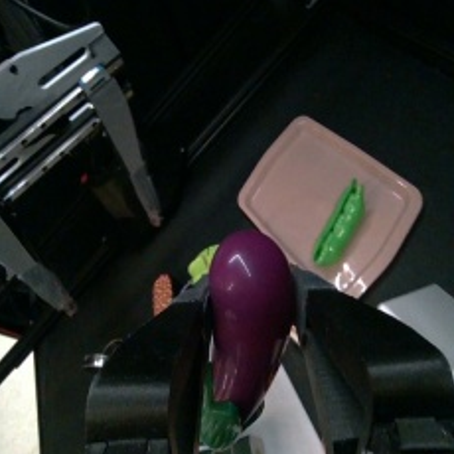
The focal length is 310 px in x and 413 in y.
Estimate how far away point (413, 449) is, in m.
0.067
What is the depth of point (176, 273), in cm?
48.9
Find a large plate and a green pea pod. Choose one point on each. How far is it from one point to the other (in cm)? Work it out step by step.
Large plate: pixel (391, 218), depth ≈ 36.1 cm
Green pea pod: pixel (340, 226), depth ≈ 36.7 cm
Difference in the image plane ≈ 5.9 cm
Depth difference = 36.7 - 36.1 = 0.6 cm
Distance = √(difference in the image plane² + depth difference²) = √(5.9² + 0.6²) = 5.9 cm
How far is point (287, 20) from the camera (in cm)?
60.2
